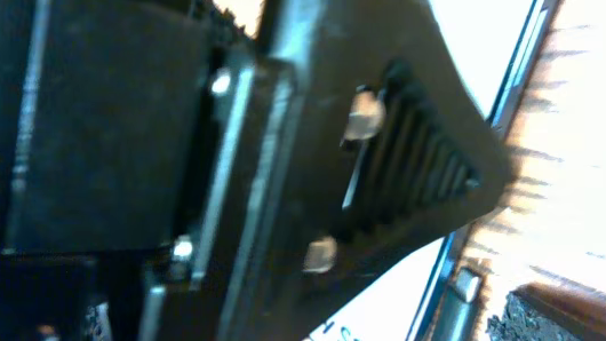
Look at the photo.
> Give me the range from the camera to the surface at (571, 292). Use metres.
0.090 metres
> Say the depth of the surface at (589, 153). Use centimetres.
8.7 centimetres
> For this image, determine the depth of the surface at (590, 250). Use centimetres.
8.7 centimetres
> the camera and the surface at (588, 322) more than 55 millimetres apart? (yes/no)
yes
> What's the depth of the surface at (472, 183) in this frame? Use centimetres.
8.5 centimetres
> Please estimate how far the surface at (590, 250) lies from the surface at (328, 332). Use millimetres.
104 millimetres
